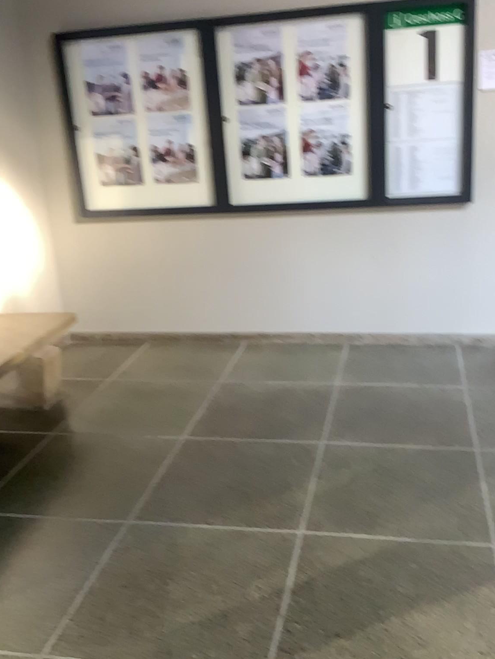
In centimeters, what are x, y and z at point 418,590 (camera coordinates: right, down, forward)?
(55, 84, 224)

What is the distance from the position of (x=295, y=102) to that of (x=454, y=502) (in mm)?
2503

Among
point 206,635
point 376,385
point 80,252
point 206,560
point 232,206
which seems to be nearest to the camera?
point 206,635

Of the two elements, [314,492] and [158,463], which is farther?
[158,463]

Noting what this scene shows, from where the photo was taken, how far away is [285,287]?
448cm

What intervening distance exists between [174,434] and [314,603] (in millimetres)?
1358

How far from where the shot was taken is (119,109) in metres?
4.32

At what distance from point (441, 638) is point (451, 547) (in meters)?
0.43

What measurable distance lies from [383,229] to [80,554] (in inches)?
104

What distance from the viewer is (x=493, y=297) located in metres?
4.18

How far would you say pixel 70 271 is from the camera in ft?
15.6

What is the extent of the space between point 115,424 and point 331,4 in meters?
2.58

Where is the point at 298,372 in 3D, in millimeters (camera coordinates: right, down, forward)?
(292, 247, 4012)

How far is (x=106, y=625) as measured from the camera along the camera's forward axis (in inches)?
86.4

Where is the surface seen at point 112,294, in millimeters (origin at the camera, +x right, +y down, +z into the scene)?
(-917, -240, 4765)

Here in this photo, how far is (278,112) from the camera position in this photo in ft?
13.5

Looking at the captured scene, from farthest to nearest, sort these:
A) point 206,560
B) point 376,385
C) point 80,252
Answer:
point 80,252 > point 376,385 > point 206,560

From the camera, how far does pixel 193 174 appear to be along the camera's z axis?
4.36 meters

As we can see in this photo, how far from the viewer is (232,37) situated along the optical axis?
4.04m

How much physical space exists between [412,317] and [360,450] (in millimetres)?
1477

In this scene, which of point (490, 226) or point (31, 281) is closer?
point (490, 226)

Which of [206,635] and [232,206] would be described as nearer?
[206,635]

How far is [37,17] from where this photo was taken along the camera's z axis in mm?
4237
